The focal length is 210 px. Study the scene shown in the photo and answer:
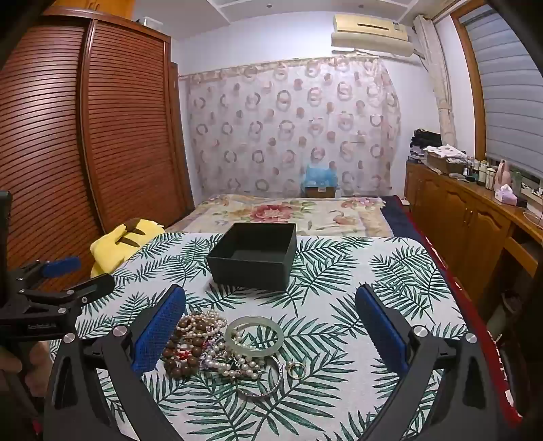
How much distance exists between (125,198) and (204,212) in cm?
56.1

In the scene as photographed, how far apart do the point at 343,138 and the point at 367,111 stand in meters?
0.400

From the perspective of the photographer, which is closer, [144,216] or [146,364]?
[146,364]

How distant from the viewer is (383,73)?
1.466 meters

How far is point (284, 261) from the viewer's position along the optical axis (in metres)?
0.298

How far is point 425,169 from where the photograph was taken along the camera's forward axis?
146.6 centimetres

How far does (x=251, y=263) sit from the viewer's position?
0.995 feet

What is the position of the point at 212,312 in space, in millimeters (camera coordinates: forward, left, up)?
(284, 85, -123)

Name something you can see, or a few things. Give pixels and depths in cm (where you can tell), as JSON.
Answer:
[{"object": "yellow plush toy", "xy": [126, 239], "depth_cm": 67.8}, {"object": "small gold ring", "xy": [296, 369]}, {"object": "thin silver bangle", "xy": [268, 387]}, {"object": "open black box", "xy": [253, 253], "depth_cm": 42.2}, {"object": "pale jade bangle", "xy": [255, 337]}, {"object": "wooden slatted wardrobe", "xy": [68, 142]}]

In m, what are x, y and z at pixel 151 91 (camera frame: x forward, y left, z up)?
(0.952, 0.755, 0.872)

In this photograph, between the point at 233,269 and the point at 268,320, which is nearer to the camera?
the point at 268,320

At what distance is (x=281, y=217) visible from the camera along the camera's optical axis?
4.217 feet

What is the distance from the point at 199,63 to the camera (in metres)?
1.754

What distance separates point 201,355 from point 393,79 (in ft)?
8.282

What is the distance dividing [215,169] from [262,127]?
28.59 inches

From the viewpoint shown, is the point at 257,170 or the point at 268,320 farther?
the point at 257,170

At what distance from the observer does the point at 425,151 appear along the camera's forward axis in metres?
1.413

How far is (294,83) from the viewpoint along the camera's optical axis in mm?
1749
